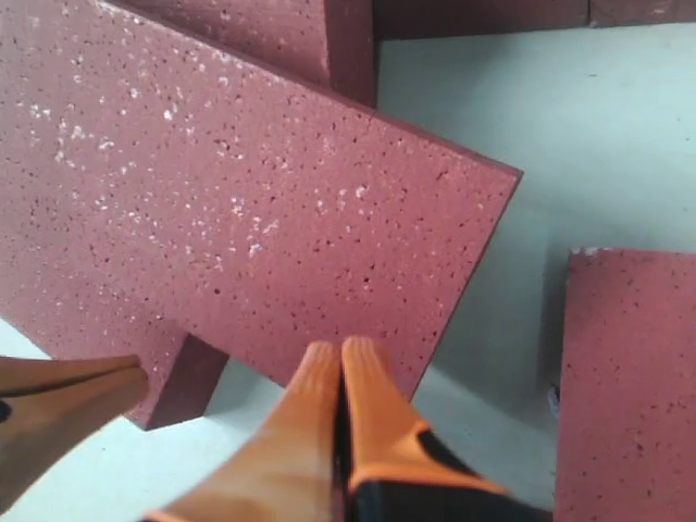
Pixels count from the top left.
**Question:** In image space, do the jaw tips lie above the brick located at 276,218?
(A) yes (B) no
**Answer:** (B) no

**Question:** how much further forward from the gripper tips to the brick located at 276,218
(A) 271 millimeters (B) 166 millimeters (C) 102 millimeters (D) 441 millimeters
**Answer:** (C) 102 millimeters

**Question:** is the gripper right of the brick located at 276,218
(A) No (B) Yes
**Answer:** (B) Yes

